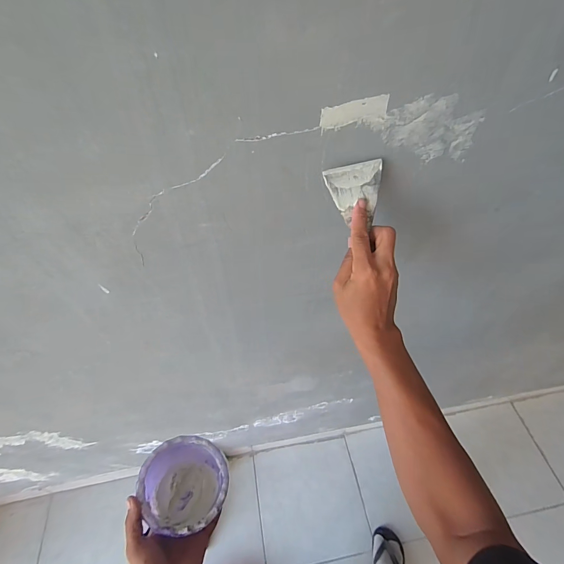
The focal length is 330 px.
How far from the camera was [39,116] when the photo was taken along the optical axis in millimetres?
306

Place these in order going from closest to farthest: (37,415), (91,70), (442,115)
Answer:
(91,70) < (442,115) < (37,415)

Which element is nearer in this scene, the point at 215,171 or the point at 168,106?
the point at 168,106

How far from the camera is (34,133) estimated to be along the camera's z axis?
316 mm

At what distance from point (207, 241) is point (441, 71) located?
32.9 centimetres

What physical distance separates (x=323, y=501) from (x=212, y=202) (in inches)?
53.44

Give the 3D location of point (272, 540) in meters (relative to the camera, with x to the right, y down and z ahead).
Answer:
(-0.036, 0.961, 1.227)

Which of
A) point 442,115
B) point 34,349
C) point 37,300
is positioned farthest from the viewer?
point 34,349

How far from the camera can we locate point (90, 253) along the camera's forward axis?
42.8 cm

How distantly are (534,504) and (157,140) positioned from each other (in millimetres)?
1846

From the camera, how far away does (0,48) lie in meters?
0.259

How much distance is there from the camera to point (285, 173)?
15.61 inches

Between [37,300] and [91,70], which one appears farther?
[37,300]

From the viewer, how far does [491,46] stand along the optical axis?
326 mm

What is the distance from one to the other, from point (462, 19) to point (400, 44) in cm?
5.9

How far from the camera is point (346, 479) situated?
135.2cm

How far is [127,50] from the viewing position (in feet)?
0.905

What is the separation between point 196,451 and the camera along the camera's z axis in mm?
549

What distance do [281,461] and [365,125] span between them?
4.578 ft

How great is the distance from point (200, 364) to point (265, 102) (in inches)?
21.32

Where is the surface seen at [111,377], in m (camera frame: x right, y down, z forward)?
(-0.358, 0.201, 0.692)

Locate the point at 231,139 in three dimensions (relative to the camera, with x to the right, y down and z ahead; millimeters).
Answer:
(-54, -152, 350)

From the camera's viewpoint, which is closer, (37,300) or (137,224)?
(137,224)
